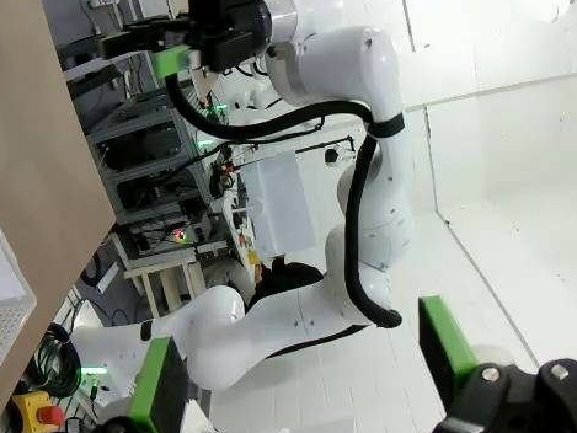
For this image, determine the depth of point 465,250. In meters, please. Return JSON.
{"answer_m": 3.51}

Depth-wise, point 505,118 or point 267,396: which comes first? Return JSON.
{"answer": "point 267,396"}

Which sits closer to the camera, point 274,236 or point 33,254, in this frame? Return JSON.
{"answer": "point 33,254"}

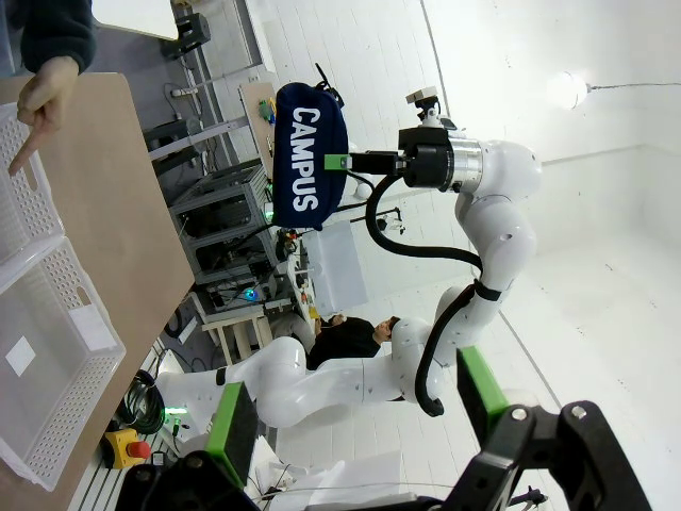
For this image, determine the depth of point 400,285. In meters, please. Return JSON.
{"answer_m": 4.19}

Depth-wise, point 330,433 or point 495,102: which comes first? Return JSON.
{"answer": "point 330,433"}

Which sits closer to the camera, point 439,340 or point 289,458, in this frame? Return JSON.
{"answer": "point 439,340"}

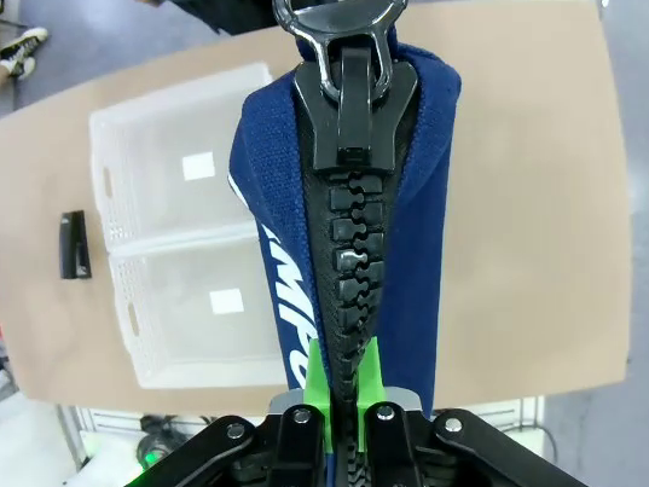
For this image, determine the depth of point 604,375. In meters, please. Return JSON.
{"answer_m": 0.57}

Depth-wise, point 76,458 or point 513,450: which comes first? Return JSON.
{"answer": "point 513,450"}

Which sits closer to the camera, point 291,185 or point 590,348, in this frame? Return JSON.
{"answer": "point 291,185"}

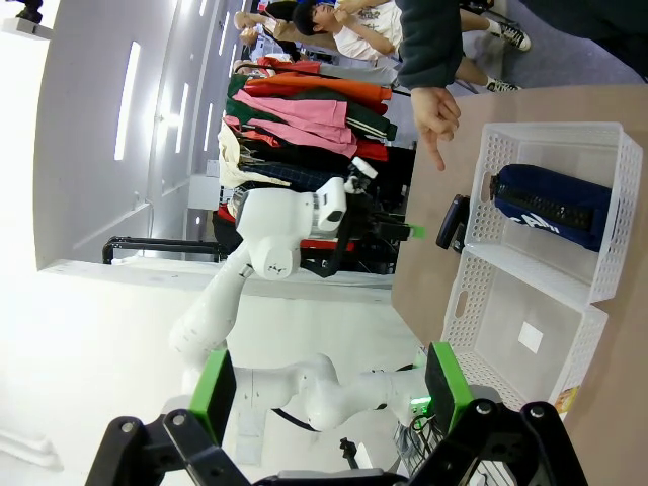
For this image, determine the depth of point 184,32. In meters, please. Return JSON.
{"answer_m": 4.13}

Depth-wise, point 544,76 or point 119,26: which comes first? Return JSON.
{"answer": "point 544,76"}

Which sits closer to the camera, point 505,136 or point 218,31, in this frame? Return JSON.
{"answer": "point 505,136"}

